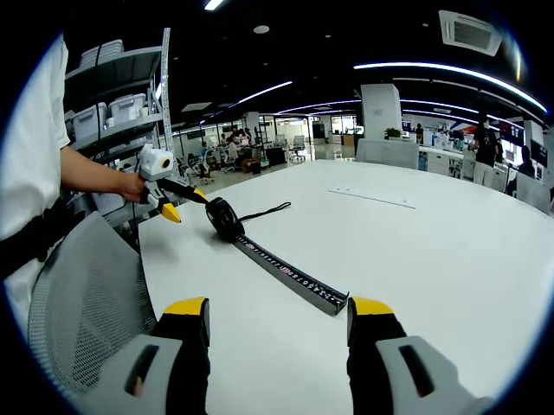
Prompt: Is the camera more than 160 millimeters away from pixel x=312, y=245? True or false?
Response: true

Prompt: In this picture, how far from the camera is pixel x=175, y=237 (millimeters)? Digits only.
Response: 421

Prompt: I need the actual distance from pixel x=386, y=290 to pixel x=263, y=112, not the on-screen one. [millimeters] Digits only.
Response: 6284

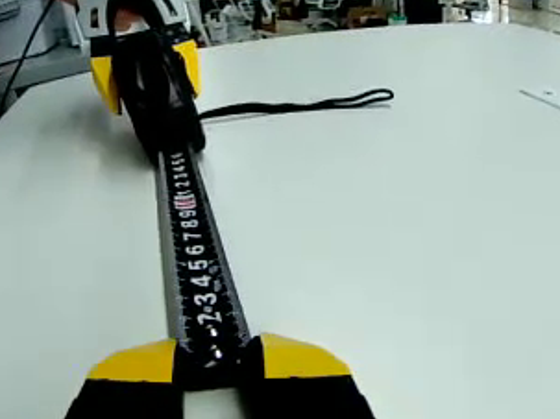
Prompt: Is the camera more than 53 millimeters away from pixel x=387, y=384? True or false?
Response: true

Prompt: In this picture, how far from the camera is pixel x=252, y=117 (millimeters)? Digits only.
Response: 326

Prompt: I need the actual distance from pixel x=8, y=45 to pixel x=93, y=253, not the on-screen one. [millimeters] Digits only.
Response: 1333

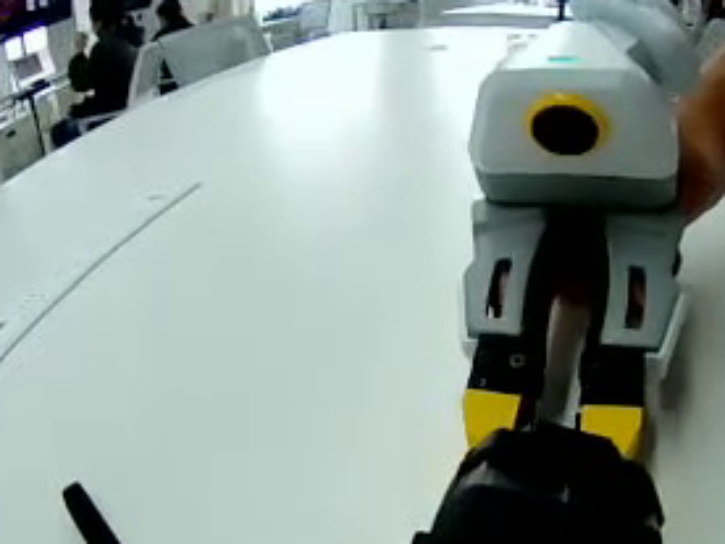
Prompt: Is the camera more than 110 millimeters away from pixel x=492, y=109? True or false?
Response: true

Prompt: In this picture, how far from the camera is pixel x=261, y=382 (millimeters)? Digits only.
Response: 258

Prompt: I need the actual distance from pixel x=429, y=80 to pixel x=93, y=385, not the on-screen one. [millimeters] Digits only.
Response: 742

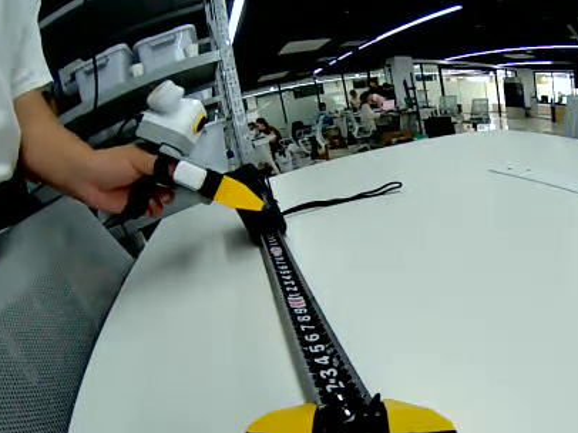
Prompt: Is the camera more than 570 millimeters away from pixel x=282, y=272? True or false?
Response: false

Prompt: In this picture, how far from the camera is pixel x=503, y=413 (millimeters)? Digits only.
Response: 81

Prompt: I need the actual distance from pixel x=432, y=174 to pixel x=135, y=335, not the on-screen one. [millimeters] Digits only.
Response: 470

